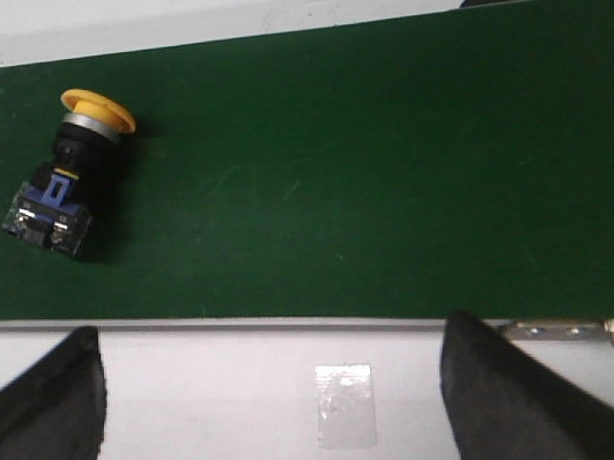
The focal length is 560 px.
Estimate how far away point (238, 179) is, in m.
0.28
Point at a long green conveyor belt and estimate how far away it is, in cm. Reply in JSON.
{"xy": [428, 165], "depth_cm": 25.9}
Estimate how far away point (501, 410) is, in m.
0.09
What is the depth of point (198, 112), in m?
0.29
